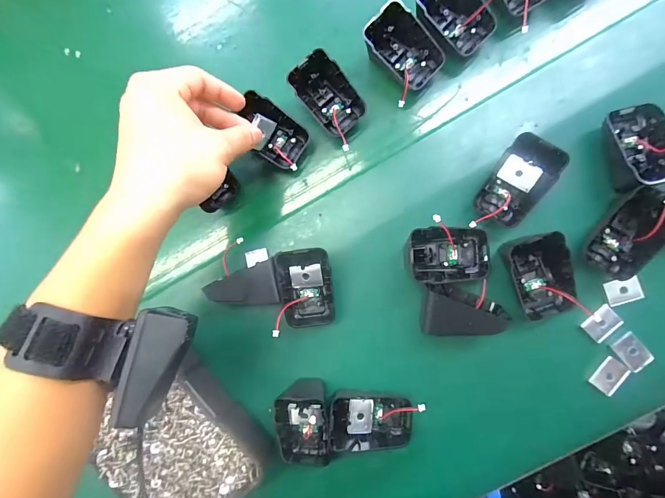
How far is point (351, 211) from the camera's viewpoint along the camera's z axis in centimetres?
32.1

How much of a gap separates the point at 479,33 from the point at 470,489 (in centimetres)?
40.4

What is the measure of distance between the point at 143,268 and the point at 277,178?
158mm

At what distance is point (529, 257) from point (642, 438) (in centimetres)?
42.3

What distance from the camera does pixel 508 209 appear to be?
0.973ft

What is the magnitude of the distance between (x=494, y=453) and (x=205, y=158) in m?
0.333

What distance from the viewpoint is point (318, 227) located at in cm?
32.3

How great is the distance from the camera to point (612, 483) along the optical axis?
49.9 centimetres

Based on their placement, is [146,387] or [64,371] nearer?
[64,371]

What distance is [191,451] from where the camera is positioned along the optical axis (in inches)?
11.38

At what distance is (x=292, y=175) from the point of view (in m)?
0.344

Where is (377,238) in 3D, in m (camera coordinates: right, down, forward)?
(0.040, -0.010, 0.312)

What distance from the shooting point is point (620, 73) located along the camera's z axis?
0.302m

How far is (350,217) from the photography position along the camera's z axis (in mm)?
320

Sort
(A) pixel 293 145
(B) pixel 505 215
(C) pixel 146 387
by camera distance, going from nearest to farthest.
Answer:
(C) pixel 146 387, (B) pixel 505 215, (A) pixel 293 145

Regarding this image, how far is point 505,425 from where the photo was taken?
0.985 feet

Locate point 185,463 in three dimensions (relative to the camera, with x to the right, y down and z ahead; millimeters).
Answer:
(-122, 178, 290)

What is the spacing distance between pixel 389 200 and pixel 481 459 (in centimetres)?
24.0

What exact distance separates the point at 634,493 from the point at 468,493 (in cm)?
37.7

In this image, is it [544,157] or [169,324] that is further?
[544,157]

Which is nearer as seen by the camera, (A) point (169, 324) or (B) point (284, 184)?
(A) point (169, 324)

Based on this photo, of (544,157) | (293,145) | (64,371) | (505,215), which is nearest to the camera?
(64,371)

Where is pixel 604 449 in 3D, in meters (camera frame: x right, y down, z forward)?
(0.394, 0.290, 0.507)
